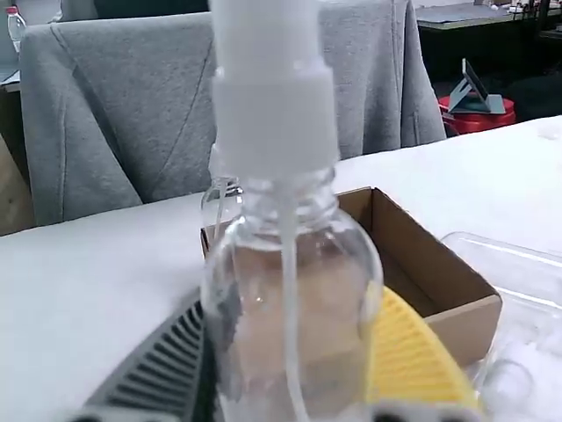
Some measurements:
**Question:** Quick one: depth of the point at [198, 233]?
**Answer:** The depth is 0.400 meters.

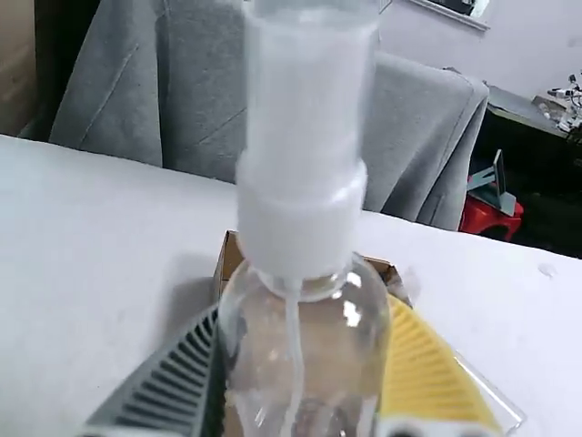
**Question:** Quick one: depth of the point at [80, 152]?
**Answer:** The depth is 0.431 meters.

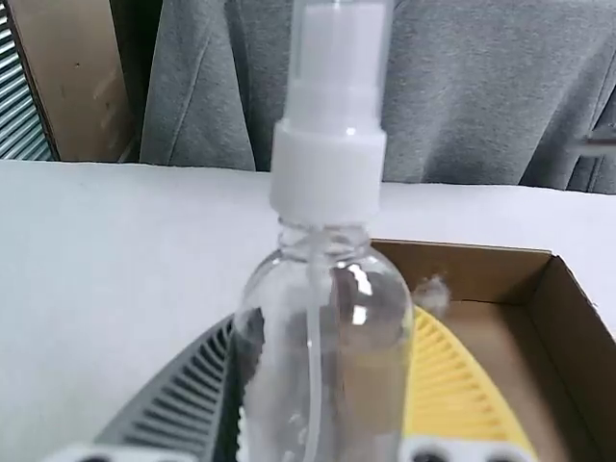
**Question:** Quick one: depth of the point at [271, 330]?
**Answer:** The depth is 0.092 meters.

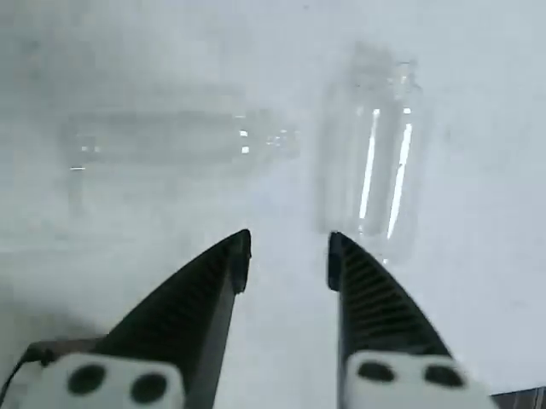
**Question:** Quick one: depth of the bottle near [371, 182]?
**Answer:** The depth is 0.233 meters.

